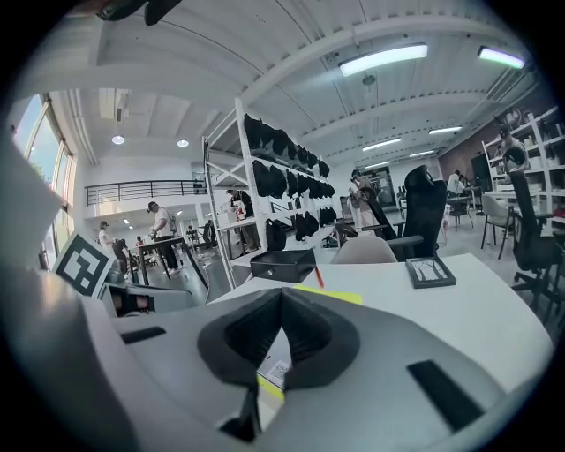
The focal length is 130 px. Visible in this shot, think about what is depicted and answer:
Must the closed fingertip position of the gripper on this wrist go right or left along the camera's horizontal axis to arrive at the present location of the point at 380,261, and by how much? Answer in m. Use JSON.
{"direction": "right", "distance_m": 0.490}

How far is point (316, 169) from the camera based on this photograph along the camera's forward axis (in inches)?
79.17

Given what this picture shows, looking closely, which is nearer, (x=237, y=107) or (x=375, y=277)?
(x=375, y=277)

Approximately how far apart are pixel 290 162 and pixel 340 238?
1540mm

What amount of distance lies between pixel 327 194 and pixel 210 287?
86.02 inches

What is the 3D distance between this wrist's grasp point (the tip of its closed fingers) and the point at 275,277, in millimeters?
386

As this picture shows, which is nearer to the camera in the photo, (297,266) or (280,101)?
(297,266)

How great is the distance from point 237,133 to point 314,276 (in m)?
1.297

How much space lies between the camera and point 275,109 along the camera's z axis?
6.281 ft

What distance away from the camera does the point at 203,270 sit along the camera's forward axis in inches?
85.11

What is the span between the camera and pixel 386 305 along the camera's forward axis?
20.7 cm

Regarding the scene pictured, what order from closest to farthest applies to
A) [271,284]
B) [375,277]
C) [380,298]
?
1. [380,298]
2. [375,277]
3. [271,284]

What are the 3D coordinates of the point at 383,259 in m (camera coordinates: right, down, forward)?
(0.494, 0.178, 0.546)

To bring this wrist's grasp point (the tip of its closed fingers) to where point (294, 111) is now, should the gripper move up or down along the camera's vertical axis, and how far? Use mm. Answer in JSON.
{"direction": "up", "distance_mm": 2112}

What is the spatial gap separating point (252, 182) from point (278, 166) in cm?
36.5

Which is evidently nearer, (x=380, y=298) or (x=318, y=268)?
(x=380, y=298)

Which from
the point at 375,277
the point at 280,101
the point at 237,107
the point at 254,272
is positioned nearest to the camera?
the point at 375,277

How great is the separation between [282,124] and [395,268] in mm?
2979

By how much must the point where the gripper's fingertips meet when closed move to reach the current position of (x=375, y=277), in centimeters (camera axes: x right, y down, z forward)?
(27.3, 10.4, 21.1)

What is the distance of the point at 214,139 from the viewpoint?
1076mm

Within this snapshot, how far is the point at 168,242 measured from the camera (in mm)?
1141

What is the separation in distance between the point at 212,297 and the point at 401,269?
1.641 metres

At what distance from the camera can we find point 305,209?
53.11 inches

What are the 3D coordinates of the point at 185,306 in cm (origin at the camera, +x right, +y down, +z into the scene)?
(-14.3, 12.5, 15.3)

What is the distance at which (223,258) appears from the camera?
1.157 metres

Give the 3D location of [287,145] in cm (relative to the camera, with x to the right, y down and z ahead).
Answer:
(5.0, -75.0, 118.0)

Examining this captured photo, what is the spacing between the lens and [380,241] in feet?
1.946
